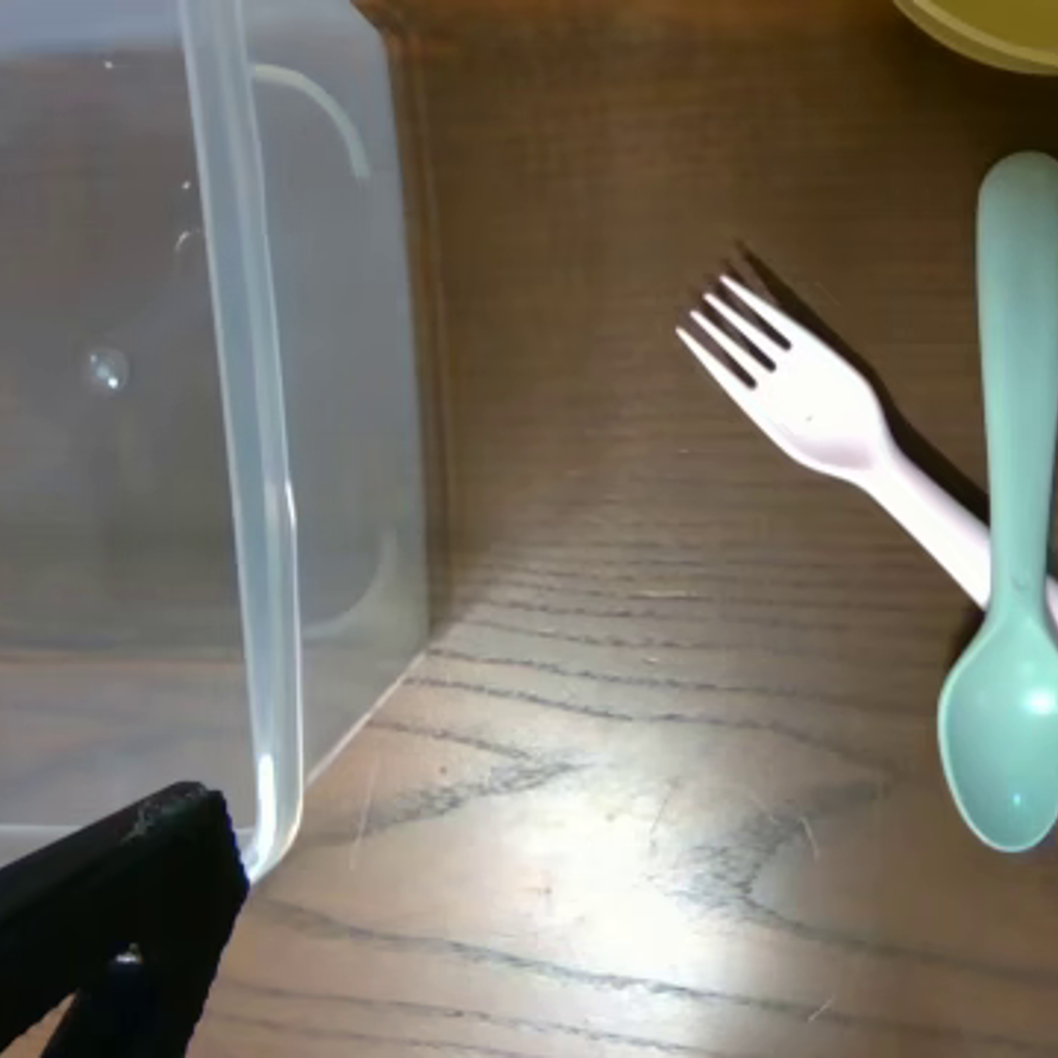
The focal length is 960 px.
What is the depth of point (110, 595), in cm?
26.4
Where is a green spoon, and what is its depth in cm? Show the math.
Pixel: (1009, 695)
Edges: (1008, 157), (1008, 850)
Apparent size = 850 - 157 = 693 px
True size: about 16.8 cm
Distance = focal length * true size / apparent size = 960 * 16.8 / 693 = 23.3 cm
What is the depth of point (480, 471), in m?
0.248
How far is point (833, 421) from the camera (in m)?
0.231
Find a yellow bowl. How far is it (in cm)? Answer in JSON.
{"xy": [1041, 45], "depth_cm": 20.3}
